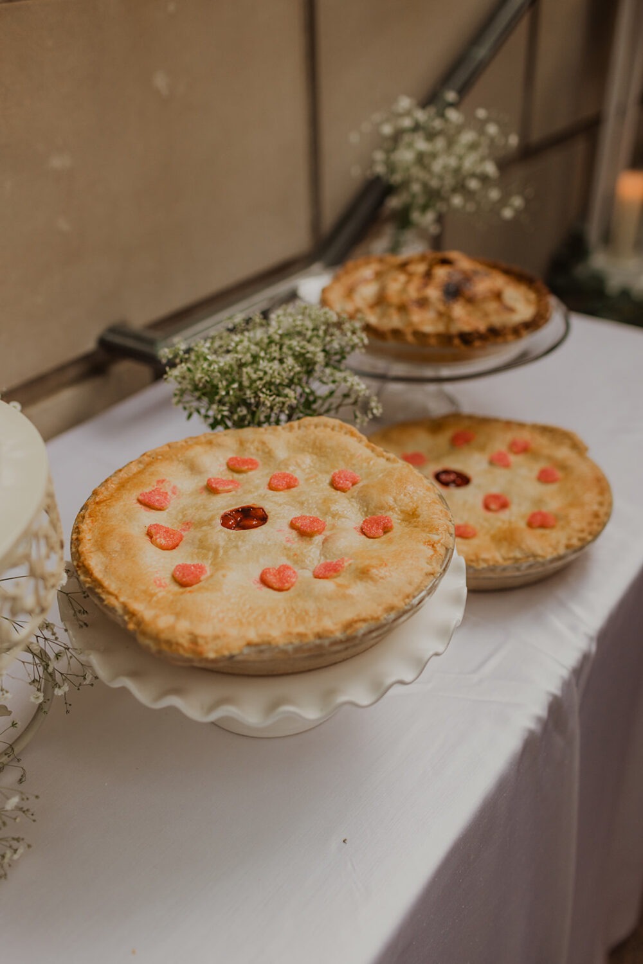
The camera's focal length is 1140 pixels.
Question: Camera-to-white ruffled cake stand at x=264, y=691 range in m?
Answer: 0.741 m.

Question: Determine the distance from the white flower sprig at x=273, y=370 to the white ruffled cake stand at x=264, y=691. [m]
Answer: 0.296 m.

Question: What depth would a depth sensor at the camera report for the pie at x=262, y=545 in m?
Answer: 0.797 m.

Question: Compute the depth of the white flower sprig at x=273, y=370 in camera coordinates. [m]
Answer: 0.931 m.

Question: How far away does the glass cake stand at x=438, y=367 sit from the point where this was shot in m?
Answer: 1.116 m.

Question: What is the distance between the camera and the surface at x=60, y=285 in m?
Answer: 1.158 m.

